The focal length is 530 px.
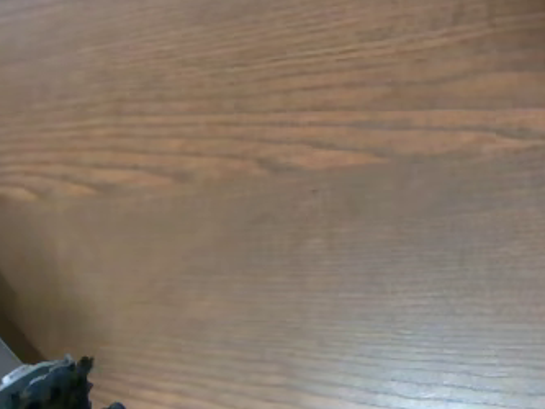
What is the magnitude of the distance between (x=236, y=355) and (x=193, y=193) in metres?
0.13

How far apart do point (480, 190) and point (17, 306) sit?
0.43m

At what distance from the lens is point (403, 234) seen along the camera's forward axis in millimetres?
352

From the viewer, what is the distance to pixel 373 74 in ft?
1.23

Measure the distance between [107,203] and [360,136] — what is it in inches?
9.39

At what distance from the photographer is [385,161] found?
0.36m

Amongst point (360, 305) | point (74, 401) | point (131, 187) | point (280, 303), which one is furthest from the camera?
point (131, 187)

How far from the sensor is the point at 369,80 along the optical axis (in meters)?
0.38

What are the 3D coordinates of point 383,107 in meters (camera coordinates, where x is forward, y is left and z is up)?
(0.369, -0.079, 0.069)

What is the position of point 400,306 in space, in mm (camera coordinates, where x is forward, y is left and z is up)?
(347, -85, -68)

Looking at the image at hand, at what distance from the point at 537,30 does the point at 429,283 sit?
18.0cm

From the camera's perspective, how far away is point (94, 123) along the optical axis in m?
0.51

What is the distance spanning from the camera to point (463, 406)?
0.32 m

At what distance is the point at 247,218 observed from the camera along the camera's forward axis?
413 mm

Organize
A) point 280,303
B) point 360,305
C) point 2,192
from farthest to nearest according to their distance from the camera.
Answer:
point 2,192 → point 280,303 → point 360,305

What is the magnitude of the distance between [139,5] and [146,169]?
0.508ft

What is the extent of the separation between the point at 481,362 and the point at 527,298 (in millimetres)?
49

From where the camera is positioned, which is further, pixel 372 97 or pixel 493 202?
pixel 372 97

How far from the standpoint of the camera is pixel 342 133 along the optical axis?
1.255 ft

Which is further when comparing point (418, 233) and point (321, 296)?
point (321, 296)

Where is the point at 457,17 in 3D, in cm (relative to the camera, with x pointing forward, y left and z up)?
(35.1, -12.8, 12.9)

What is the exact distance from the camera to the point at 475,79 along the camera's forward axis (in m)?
0.34
